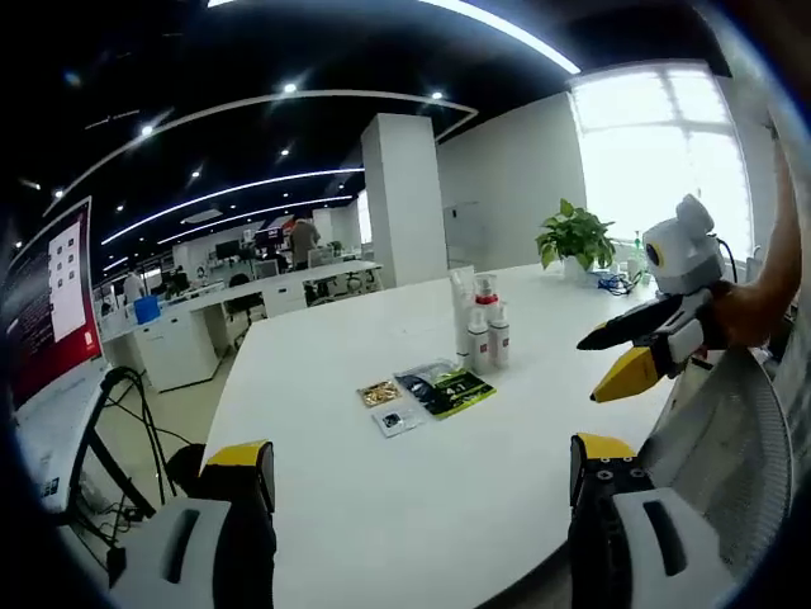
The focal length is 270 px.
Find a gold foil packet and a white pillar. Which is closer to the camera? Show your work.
Gold foil packet: pixel (384, 392), depth ≈ 43.8 cm
White pillar: pixel (398, 140), depth ≈ 251.0 cm
Compare the depths: 43.8 < 251.0
Closer: gold foil packet
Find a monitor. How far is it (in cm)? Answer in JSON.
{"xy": [226, 250], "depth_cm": 415.6}
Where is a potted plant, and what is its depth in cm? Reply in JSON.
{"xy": [575, 240], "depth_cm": 95.7}
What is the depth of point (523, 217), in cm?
269.8
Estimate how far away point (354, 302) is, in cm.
108.4
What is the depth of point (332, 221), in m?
5.33
